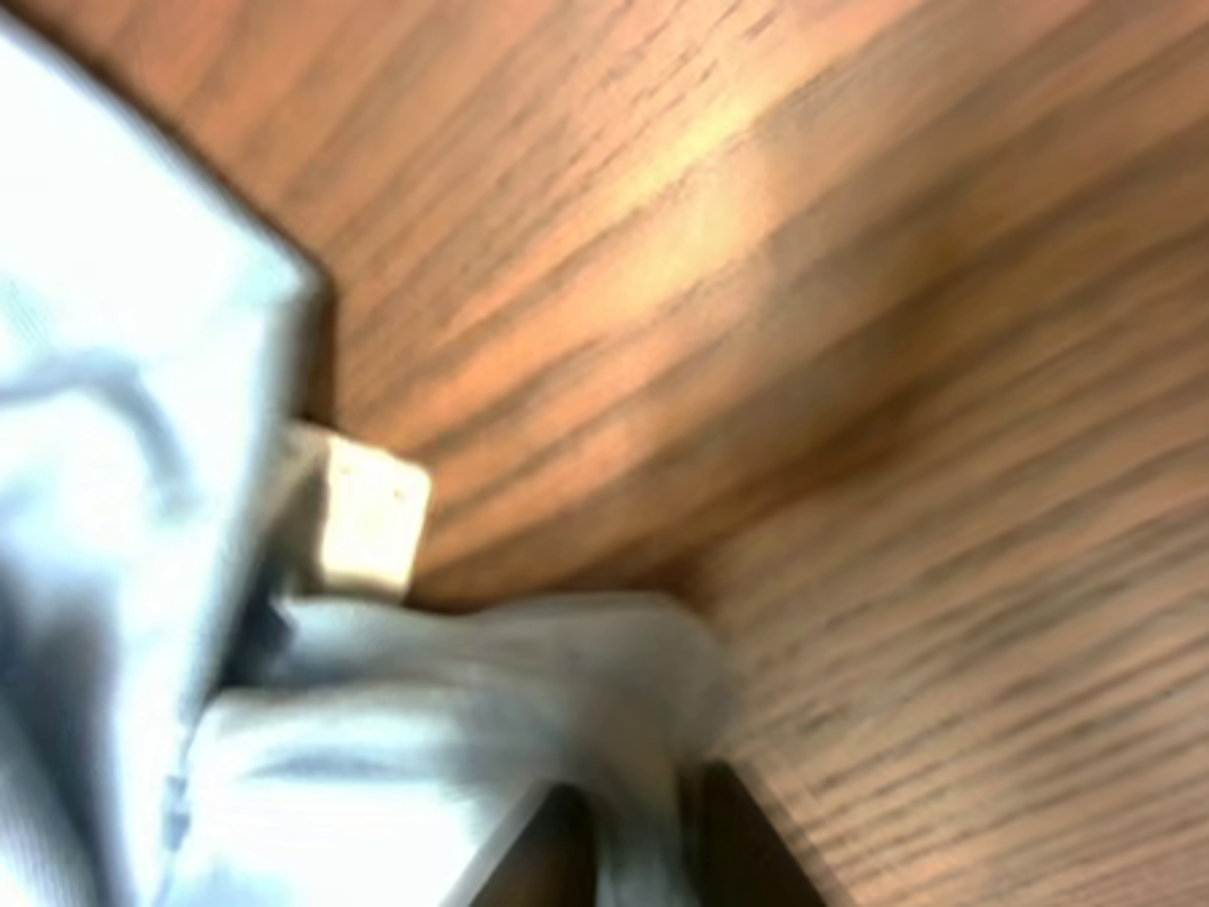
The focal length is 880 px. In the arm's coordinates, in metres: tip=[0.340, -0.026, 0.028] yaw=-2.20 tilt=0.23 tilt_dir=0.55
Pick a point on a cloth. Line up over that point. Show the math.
Cloth: at (74, 808)
Spot straight below the gripper: (694, 650)
Gap right in the picture ≈ -0.109 m
Gap up in the picture ≈ -0.042 m
Picture right, in the arm's axes = (cos(yaw), sin(yaw)) = (cos(-2.20), sin(-2.20)) = (-0.589, -0.808)
Picture up, in the arm's axes = (-sin(yaw), cos(yaw)) = (0.808, -0.589)
Move = gap right · picture right + gap up · picture up = -0.109 · (-0.589, -0.808) + (-0.042) · (0.808, -0.589) = (0.030, 0.113) m
Goal = tip + move = (0.340, -0.026) + (0.030, 0.113) = (0.370, 0.087) m
Length of the move = √(0.030² + 0.113²) = 0.117 m
Lined up already (within 0.02 m)? 0.117 ≥ 0.02, so no
